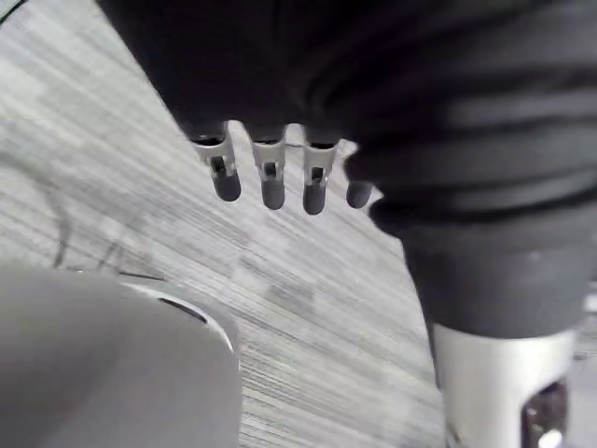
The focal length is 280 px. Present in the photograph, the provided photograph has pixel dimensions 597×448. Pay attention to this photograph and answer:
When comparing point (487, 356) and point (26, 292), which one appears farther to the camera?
point (26, 292)

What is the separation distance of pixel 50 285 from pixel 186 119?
0.162 meters

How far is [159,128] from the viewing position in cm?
56.7

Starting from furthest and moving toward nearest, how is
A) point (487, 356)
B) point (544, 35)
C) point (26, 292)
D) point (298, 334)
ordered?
point (298, 334) > point (26, 292) > point (487, 356) > point (544, 35)

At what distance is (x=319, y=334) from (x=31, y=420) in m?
0.599

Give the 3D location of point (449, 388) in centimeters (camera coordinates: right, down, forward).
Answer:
(3.7, 4.0, 7.2)

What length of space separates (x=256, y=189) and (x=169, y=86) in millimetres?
591

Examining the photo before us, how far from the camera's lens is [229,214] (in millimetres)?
615

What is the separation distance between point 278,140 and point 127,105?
0.580m

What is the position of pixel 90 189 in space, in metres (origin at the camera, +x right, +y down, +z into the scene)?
(-0.381, -0.080, 0.500)

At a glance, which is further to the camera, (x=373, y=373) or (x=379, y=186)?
(x=373, y=373)

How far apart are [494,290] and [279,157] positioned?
0.104m

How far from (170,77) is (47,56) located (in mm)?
663

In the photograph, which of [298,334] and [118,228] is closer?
[118,228]

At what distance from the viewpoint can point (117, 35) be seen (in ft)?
1.798

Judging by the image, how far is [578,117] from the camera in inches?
1.49

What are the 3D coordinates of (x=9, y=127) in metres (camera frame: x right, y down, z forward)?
(-0.488, -0.178, 0.456)

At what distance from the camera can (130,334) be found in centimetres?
17.3

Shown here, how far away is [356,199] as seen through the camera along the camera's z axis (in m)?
0.146

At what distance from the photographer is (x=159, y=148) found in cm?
56.2

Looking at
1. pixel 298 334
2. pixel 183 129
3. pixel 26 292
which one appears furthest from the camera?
pixel 298 334

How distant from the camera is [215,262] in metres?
0.586

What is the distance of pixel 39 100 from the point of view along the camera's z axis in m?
0.480
